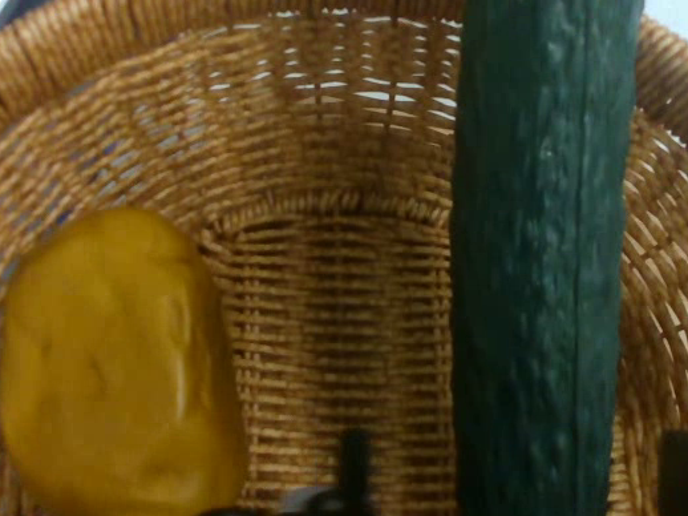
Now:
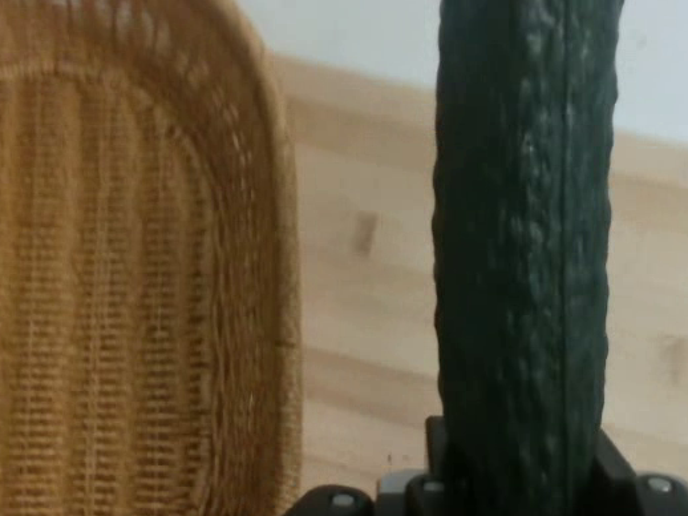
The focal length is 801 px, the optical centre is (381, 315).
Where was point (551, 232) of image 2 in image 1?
moved
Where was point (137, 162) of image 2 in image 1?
hidden
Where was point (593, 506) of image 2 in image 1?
moved
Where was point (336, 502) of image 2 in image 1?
on the gripper
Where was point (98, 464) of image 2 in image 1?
out of view
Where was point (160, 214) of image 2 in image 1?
hidden
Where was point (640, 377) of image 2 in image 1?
out of view
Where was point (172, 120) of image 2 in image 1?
hidden
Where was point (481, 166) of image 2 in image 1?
moved
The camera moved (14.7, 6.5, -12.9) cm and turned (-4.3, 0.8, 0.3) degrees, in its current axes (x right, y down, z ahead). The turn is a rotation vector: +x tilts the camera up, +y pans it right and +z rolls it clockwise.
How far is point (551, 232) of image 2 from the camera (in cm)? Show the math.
In image 1: it moved, so can't triangulate
Depth by eye ≈ 13.6 cm
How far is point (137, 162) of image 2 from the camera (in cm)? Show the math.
In image 1: hidden, so can't triangulate
Depth by eye ≈ 38.3 cm
